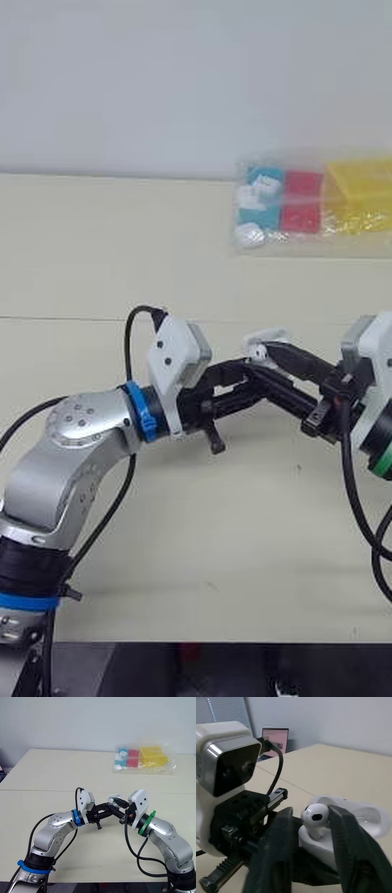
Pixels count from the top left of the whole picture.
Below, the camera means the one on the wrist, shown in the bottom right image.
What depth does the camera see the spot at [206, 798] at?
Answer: 0.122 m
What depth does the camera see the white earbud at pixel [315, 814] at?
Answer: 0.091 m
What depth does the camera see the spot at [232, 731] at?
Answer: 0.109 m
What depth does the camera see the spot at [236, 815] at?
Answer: 0.119 m
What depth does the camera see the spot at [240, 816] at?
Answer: 0.118 m
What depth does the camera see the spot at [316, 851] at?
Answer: 0.099 m
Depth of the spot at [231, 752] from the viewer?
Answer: 0.101 m
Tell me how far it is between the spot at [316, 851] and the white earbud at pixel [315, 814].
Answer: 0.025 m
